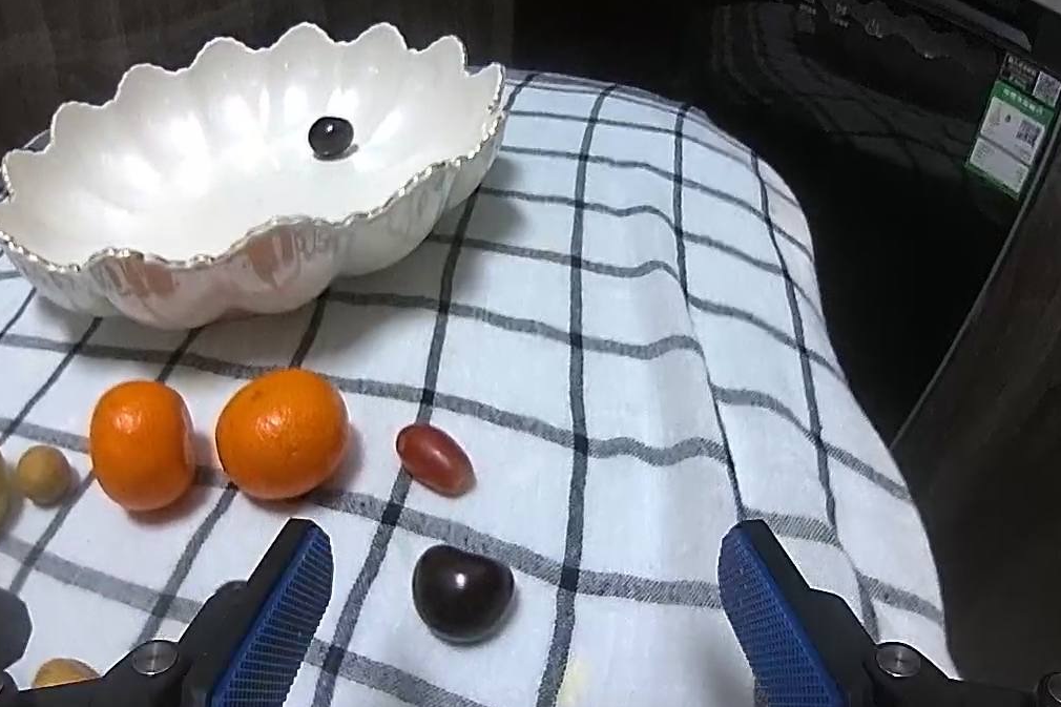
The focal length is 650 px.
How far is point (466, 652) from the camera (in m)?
0.171
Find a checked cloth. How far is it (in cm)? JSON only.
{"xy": [621, 361], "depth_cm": 26.0}
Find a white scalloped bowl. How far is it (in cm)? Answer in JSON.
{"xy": [148, 182], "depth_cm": 35.2}
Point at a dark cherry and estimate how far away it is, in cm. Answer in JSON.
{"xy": [464, 591], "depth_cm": 16.6}
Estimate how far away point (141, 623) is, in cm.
16.6
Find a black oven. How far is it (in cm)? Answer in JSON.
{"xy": [811, 45], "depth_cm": 41.4}
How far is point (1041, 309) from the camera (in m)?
0.328
